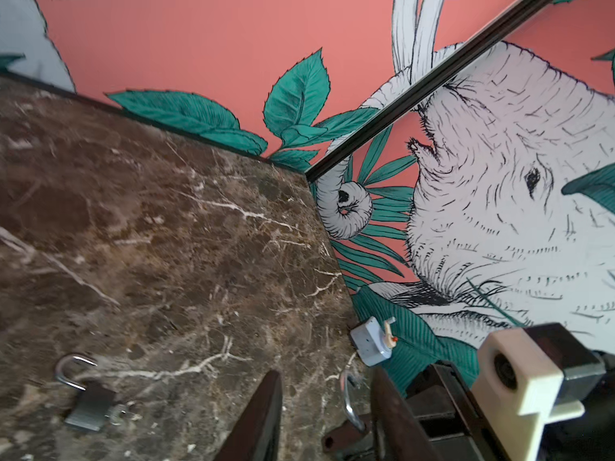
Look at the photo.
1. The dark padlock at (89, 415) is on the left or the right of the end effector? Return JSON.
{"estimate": "left"}
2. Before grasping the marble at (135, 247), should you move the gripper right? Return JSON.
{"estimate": false}
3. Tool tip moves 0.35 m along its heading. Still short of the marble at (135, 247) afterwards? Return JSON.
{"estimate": false}
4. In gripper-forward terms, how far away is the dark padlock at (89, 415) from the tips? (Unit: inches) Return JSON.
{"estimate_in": 3.7}
